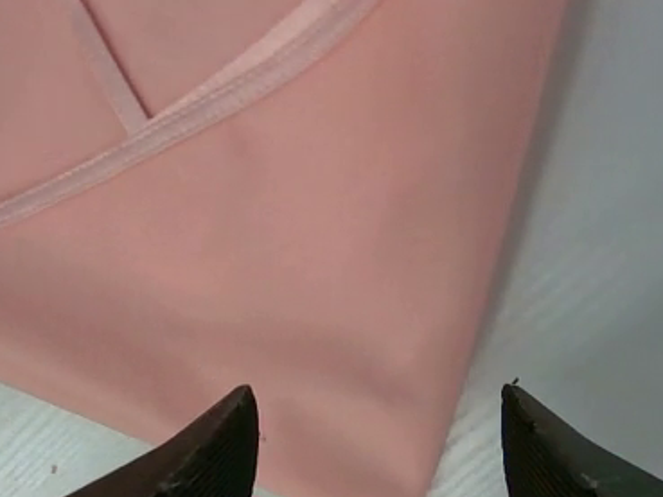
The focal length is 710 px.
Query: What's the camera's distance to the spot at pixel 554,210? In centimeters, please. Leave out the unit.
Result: 18.6
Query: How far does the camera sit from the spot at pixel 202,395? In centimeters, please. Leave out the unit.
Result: 23.0
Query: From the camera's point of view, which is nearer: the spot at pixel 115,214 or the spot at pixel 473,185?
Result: spot at pixel 473,185
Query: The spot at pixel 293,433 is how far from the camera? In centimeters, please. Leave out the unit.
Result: 22.0
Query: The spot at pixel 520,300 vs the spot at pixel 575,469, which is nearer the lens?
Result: spot at pixel 575,469
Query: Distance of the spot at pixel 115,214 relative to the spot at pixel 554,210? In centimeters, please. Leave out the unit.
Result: 13.8
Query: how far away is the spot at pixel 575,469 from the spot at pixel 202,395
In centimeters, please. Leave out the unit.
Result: 15.5
